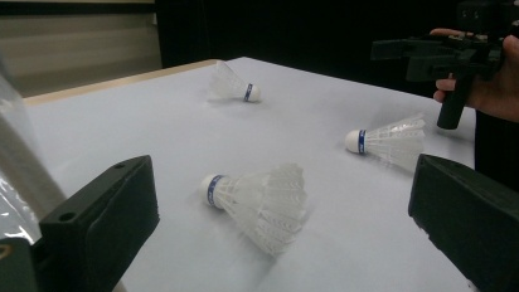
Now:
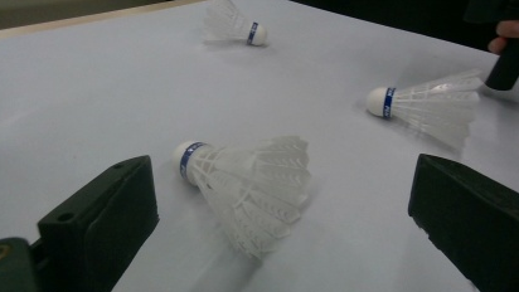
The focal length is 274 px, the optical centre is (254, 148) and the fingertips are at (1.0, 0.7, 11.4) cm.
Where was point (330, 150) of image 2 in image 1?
[320, 179]
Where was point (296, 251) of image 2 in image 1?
[301, 251]
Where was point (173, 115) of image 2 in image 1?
[193, 157]
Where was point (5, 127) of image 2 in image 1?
[59, 171]
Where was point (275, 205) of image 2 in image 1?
[281, 220]
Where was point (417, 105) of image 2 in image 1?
[384, 142]
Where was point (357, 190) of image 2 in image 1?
[344, 208]
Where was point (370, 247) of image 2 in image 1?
[361, 249]
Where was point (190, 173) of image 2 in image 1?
[216, 197]
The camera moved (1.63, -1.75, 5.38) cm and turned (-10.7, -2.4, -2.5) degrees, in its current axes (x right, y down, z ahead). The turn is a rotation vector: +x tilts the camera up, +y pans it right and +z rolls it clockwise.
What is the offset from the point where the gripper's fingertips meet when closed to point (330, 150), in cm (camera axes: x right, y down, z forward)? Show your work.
Match in image 1: (320, 179)
Lens distortion: small
Without the rotation = (320, 179) rotated by (10.7, 2.4, 2.5) degrees = (332, 131)
Disparity in y = 131 - 150 = -19 px
Pixels from centre = 131 - 148 = -17 px
Depth = (focal length * move down - pixels from centre * move ahead) / disparity = (274 * (-1.75) - (-17) * 5.38) / (-19) = (-479.5 - (-91.46)) / (-19) = -388.04 / (-19) = 20.4 cm
Right of the camera = (x - centre x) * depth / focal length = (330 - 254) * 20.4 / 274 = 5.7 cm
Down from the camera = (y - centre y) * depth / focal length = (150 - 148) * 20.4 / 274 = 0.1 cm
Offset = (right, down, depth) - fingertips = (5.7, 0.1, 20.4) - (1.0, 0.7, 11.4) = (4.7, -0.6, 9.0) cm
Between the fingers? no
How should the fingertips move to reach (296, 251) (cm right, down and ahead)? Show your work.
Match in image 1: (301, 251)
Lens distortion: small
Without the rotation = (301, 251) rotated by (10.7, 2.4, 2.5) degrees = (307, 198)
Disparity in y = 198 - 251 = -53 px
Pixels from centre = 198 - 148 = 50 px
Depth = (focal length * move down - pixels from centre * move ahead) / disparity = (274 * (-1.75) - 50 * 5.38) / (-53) = (-479.5 - 269) / (-53) = -748.5 / (-53) = 14.1 cm
Right of the camera = (x - centre x) * depth / focal length = (296 - 254) * 14.1 / 274 = 2.2 cm
Down from the camera = (y - centre y) * depth / focal length = (251 - 148) * 14.1 / 274 = 5.3 cm
Offset = (right, down, depth) - fingertips = (2.2, 5.3, 14.1) - (1.0, 0.7, 11.4) = (1.2, 4.6, 2.7) cm
Between the fingers? no
